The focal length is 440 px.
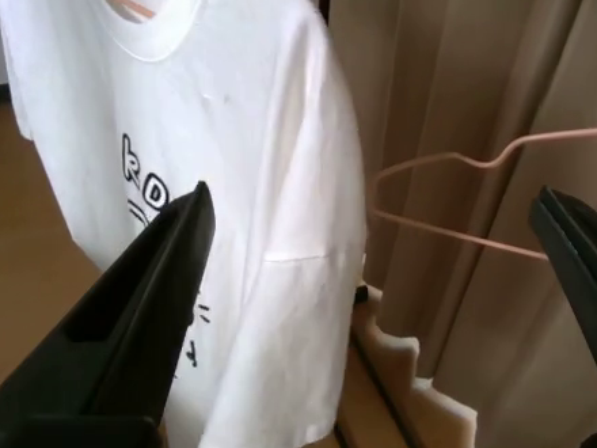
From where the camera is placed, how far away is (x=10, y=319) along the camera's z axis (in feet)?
4.334

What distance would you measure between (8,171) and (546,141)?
6.186ft

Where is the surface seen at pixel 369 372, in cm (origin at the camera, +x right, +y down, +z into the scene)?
(20.3, 41.7, 121.3)

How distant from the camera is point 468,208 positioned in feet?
2.757

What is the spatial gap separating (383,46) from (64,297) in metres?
1.151

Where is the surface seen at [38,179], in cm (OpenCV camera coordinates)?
(-97.4, -16.7, 173.8)

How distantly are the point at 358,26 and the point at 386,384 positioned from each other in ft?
3.012

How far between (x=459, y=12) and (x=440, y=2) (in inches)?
1.87

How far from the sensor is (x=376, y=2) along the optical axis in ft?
2.751

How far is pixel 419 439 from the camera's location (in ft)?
3.584

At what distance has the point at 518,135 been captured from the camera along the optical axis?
2.155 feet

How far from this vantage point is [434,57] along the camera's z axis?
76.7 centimetres

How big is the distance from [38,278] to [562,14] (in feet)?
4.964

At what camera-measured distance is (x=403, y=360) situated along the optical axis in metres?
1.241

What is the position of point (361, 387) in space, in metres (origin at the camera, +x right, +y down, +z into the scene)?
(0.177, 0.451, 1.192)

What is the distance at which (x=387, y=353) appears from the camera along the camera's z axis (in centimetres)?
126.0

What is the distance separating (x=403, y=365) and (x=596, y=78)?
0.939 metres

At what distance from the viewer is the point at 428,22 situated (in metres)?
0.741
